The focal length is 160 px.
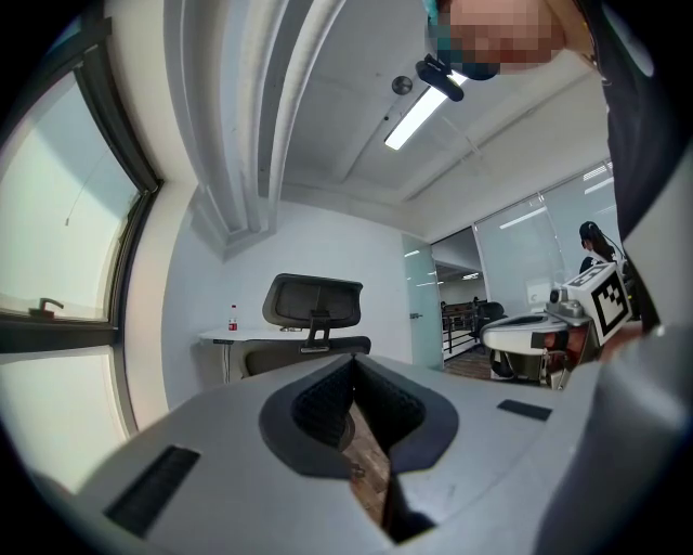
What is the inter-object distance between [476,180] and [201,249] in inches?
147.31

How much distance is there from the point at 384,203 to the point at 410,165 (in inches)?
33.44

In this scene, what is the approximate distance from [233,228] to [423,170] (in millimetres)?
3161

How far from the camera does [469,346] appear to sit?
3.434 meters

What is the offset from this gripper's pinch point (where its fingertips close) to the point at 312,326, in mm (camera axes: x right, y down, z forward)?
(-116, 97, 347)

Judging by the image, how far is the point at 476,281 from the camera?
323.6cm

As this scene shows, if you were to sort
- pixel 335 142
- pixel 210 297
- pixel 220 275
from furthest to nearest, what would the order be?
1. pixel 335 142
2. pixel 220 275
3. pixel 210 297

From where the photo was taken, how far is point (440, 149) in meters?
2.042

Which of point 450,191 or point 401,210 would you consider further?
point 401,210

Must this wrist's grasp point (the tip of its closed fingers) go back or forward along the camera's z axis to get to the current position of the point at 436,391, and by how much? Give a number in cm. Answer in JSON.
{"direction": "back", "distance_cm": 5.5}

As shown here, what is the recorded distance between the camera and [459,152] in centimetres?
201.6

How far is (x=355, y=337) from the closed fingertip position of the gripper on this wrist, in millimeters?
549

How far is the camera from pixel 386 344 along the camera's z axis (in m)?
2.141

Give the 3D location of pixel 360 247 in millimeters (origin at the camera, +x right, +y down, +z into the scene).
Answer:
(148, -398, 2317)

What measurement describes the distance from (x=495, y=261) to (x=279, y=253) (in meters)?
2.952

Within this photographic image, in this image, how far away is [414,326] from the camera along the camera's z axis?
2.410m

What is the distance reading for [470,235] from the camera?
2592 mm

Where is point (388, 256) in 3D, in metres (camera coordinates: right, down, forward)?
(0.603, -0.299, 2.510)

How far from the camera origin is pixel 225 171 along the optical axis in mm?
904

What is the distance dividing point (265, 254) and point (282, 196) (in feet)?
3.141

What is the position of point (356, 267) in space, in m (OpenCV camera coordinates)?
(0.097, -0.112, 2.214)

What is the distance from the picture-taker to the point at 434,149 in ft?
6.764

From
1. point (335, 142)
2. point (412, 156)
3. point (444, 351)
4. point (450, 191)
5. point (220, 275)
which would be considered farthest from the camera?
point (444, 351)

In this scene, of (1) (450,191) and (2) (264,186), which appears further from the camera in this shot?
(1) (450,191)

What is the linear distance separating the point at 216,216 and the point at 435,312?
11.024 ft

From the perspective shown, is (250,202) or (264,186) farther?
(264,186)

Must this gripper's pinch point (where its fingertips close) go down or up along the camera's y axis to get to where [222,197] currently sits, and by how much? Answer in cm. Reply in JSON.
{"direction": "up", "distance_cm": 73.4}
